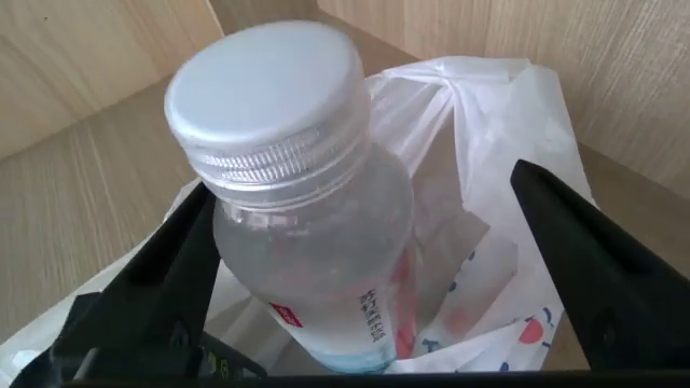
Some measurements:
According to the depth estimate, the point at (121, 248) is 28.9 centimeters from the camera.
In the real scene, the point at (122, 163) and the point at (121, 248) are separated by 11.1 centimeters, point to point.
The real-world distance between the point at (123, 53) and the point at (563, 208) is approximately 47.1 centimeters.
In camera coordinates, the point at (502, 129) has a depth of 19.2 centimeters.
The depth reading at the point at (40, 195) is 34.6 centimeters.
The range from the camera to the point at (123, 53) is 40.5 centimeters.
